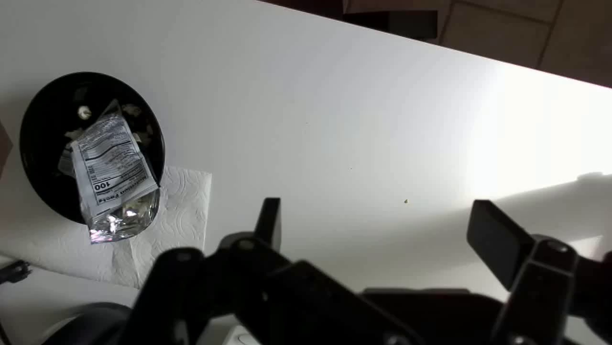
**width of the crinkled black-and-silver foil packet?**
The crinkled black-and-silver foil packet is approximately 3 inches in width.

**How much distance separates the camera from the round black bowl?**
The camera is separated from the round black bowl by 18 inches.

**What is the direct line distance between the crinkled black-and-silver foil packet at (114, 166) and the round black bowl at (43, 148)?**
The crinkled black-and-silver foil packet and the round black bowl are 5 inches apart.

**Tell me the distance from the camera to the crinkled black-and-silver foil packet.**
The distance from the camera to the crinkled black-and-silver foil packet comes out to 16 inches.

